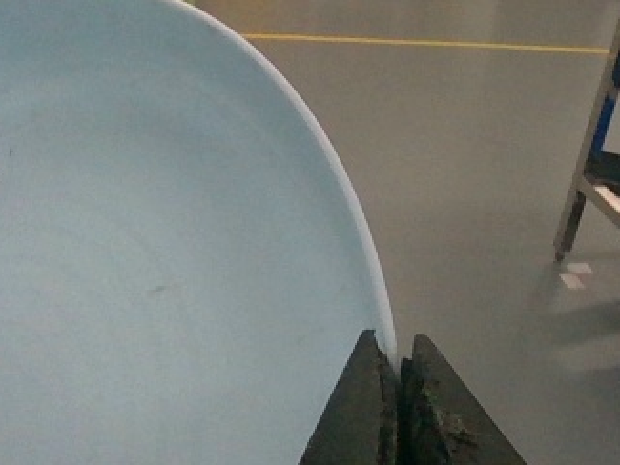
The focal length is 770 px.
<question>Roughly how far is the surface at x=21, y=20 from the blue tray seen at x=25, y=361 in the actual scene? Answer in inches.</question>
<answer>Estimated: 2.7 in.</answer>
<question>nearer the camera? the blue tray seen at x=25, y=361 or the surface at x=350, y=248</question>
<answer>Looks like the surface at x=350, y=248.</answer>
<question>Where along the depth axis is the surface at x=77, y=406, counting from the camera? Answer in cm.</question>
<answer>Looks like 14.1 cm.</answer>
